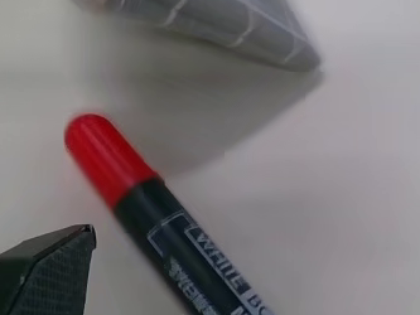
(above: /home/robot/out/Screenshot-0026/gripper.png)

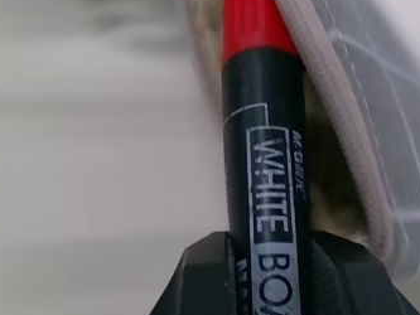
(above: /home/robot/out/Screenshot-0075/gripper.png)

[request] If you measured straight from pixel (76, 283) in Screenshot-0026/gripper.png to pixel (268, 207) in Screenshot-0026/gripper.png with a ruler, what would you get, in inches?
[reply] 3.3 inches
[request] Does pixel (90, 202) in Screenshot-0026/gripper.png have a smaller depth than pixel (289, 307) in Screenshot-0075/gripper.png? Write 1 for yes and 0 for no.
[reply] 0
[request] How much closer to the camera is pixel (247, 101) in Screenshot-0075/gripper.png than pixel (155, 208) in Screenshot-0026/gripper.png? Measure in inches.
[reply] 1.6 inches
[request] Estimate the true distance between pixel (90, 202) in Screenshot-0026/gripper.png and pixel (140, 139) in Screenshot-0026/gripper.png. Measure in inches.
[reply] 1.1 inches
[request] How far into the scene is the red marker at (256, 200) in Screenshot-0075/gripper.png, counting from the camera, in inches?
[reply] 3.5 inches
